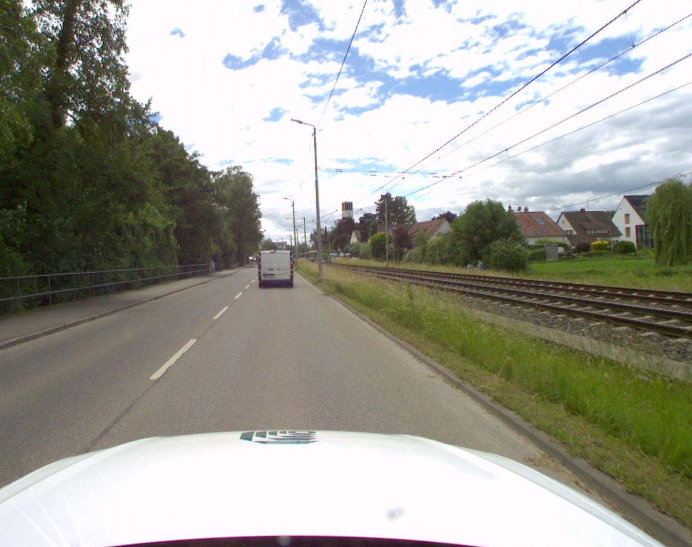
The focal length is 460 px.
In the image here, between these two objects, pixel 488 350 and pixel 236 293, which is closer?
pixel 488 350

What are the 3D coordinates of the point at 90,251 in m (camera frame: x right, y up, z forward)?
(-11.60, 0.97, 19.29)

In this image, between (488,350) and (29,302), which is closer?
(488,350)

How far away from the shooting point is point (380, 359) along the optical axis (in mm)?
7112

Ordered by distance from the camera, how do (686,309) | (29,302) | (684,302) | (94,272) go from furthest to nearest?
(94,272) → (29,302) → (684,302) → (686,309)

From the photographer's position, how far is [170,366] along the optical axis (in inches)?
257

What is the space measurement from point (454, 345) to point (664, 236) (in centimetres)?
6517

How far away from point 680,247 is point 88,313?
6502 centimetres

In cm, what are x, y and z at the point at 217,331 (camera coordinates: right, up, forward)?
(-280, -123, 962)

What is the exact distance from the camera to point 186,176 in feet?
148

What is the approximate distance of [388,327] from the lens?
9823 millimetres

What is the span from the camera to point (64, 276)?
53.9 feet

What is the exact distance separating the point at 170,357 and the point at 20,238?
42.1 feet

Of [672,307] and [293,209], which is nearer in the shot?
[672,307]

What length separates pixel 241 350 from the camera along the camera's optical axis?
760 centimetres

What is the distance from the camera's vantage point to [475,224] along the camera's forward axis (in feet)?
161

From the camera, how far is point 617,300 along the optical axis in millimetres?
14580

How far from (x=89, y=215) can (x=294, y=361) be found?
17.8m

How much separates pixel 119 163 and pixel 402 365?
1498 centimetres

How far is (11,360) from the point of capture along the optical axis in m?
7.06

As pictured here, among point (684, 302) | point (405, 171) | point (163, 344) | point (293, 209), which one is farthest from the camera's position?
point (293, 209)

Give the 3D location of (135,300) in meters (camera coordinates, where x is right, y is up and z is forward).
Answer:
(-8.63, -1.09, 17.78)

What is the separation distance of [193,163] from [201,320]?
3642 centimetres
